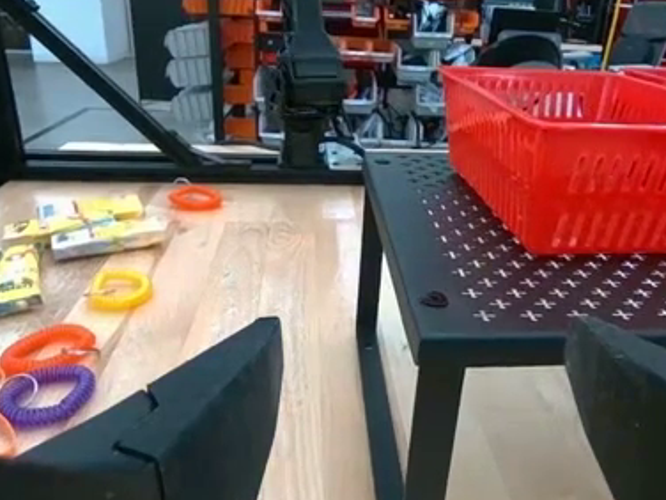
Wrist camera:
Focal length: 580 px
the spot at 452,481 camera depth: 29.8 cm.
the spot at 225,4 depth (from camera): 263.5 cm.
excess range of the spot at 484,240 relative to the spot at 583,149: 4.5 cm.
